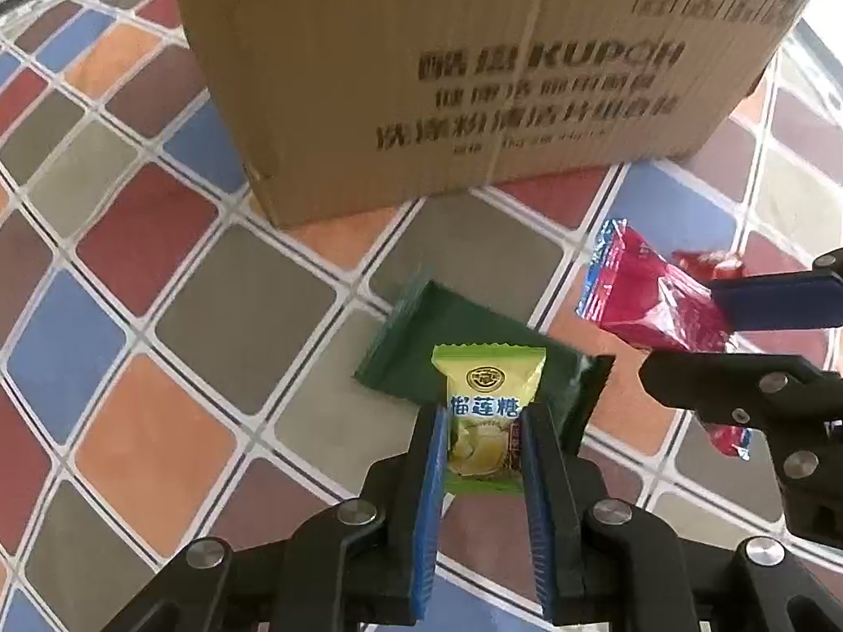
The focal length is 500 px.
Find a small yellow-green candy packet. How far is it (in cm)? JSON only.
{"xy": [487, 402], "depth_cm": 12.4}
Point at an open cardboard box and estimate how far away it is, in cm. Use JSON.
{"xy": [489, 63], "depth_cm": 15.4}
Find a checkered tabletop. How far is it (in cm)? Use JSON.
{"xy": [105, 455], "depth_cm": 16.8}
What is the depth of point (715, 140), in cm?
27.1
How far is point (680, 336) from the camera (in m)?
0.141
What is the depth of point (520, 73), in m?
0.163
